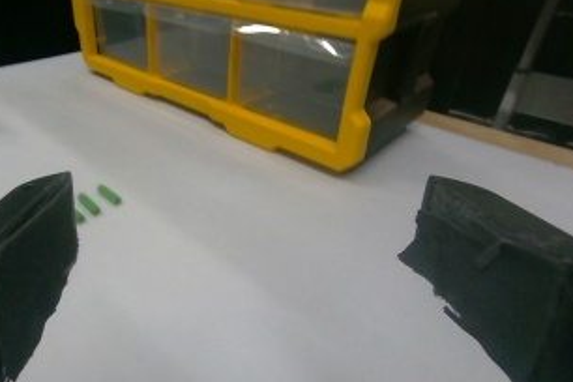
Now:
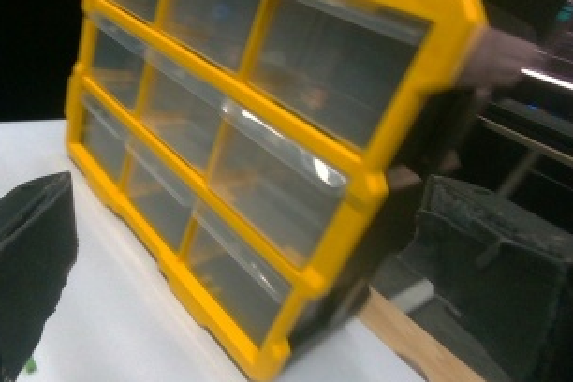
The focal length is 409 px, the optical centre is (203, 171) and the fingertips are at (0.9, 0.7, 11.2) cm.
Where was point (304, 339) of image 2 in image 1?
[380, 114]
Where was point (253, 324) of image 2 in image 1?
[323, 125]
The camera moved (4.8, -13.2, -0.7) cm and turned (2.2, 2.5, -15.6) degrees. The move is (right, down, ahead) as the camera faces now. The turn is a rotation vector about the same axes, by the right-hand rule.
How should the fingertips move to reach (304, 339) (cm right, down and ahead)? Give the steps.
In image 1: (380, 114)
Lens distortion: small
Corrected for the turn = (380, 114) rotated by (-2.2, -2.5, 15.6) degrees = (365, 177)
Disparity in y = 177 - 339 = -162 px
Pixels from centre = 177 - 171 = 6 px
Depth = (focal length * move down - pixels from centre * move ahead) / disparity = (409 * (-13.2) - 6 * (-0.7)) / (-162) = (-5398.8 - (-4.2)) / (-162) = -5394.6 / (-162) = 33.3 cm
Right of the camera = (x - centre x) * depth / focal length = (304 - 203) * 33.3 / 409 = 8.2 cm
Down from the camera = (y - centre y) * depth / focal length = (339 - 171) * 33.3 / 409 = 13.7 cm
From the fingertips = (right, down, depth) - fingertips = (8.2, 13.7, 33.3) - (0.9, 0.7, 11.2) = (7.3, 13.0, 22.1) cm
Is that point where the fingertips would close? no
